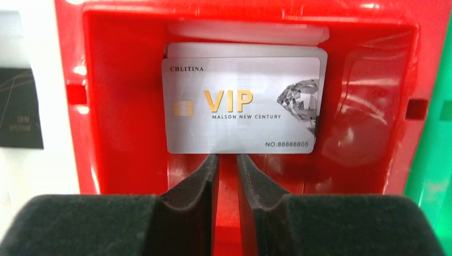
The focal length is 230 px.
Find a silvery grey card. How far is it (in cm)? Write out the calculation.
Pixel: (242, 101)
Opposite edges: (165, 108), (320, 103)
Span in pixels = sqrt((320 - 165)^2 + (108 - 103)^2) = 155 px
Physical span: about 8.4 cm
Depth = focal length * physical span / span in pixels = 230 * 8.4 / 155 = 12.5 cm
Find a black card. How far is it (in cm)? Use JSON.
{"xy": [21, 135], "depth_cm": 16.2}
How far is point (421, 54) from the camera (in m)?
0.07
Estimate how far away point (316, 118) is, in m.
0.13
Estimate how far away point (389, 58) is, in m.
0.08
